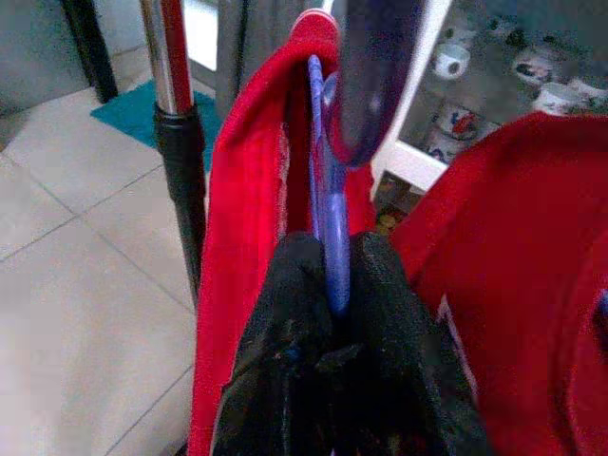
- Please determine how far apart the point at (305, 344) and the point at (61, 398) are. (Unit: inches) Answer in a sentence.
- The segment joining the point at (305, 344) and the point at (61, 398) has a length of 36.5 inches.
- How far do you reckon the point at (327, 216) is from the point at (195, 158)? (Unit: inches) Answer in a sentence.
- The point at (327, 216) and the point at (195, 158) are 8.3 inches apart.
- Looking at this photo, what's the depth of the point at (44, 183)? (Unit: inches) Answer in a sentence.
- The depth of the point at (44, 183) is 43.0 inches.
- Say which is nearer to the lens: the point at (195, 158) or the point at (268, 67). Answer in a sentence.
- Checking the point at (195, 158) against the point at (268, 67), the one with less depth is the point at (268, 67).
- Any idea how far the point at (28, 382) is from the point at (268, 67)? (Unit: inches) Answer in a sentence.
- The distance separating the point at (28, 382) and the point at (268, 67) is roughly 36.7 inches.
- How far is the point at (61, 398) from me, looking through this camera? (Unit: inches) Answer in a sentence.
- The photo places the point at (61, 398) at a depth of 30.2 inches.
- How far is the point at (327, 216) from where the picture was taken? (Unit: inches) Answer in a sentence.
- The range from the camera to the point at (327, 216) is 2.9 inches.
